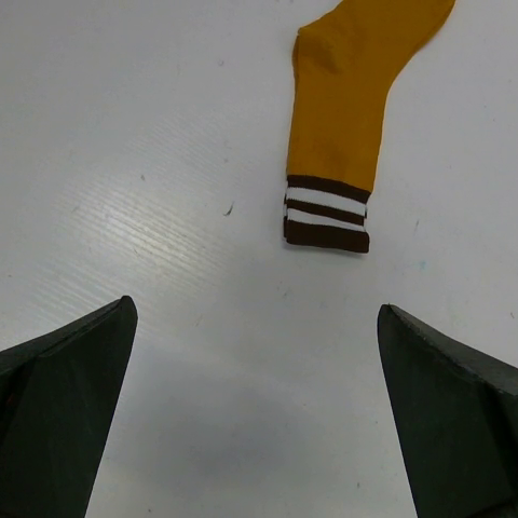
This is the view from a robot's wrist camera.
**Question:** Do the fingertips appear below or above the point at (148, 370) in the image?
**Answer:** Above.

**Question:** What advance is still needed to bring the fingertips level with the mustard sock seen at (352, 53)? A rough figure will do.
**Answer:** ~29 cm.

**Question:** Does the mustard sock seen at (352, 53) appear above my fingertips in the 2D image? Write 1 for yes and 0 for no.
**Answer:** 1.

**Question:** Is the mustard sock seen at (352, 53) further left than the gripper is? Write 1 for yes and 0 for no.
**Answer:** 0

